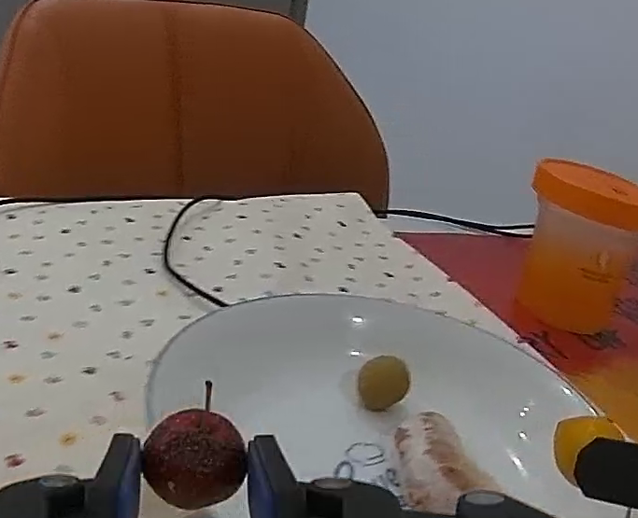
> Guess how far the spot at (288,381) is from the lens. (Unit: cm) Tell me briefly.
From where the picture was taken, the spot at (288,381) is about 33.1 centimeters away.
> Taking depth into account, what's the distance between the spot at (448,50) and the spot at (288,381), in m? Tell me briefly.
The spot at (448,50) and the spot at (288,381) sit about 1.126 meters from each other.
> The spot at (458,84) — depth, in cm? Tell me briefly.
The spot at (458,84) is at a depth of 130.7 centimeters.
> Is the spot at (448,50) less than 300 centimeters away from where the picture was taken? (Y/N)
Y
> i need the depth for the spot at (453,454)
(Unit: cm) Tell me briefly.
The spot at (453,454) lies at roughly 28.6 centimeters from the camera.
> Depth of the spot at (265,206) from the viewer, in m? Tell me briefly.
From where the picture was taken, the spot at (265,206) is about 0.579 meters away.
